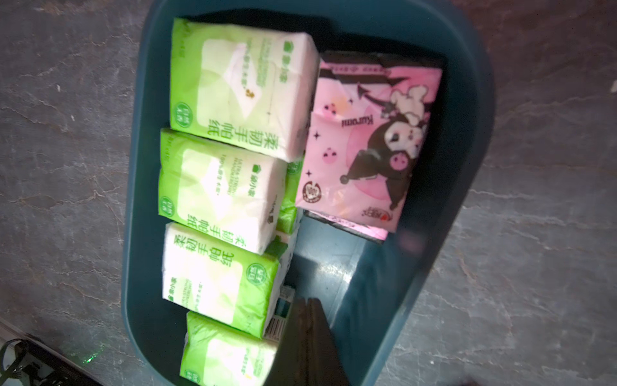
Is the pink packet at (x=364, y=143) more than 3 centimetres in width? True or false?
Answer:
true
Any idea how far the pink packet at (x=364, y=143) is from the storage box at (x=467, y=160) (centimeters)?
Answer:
Somewhere around 4.0 centimetres.
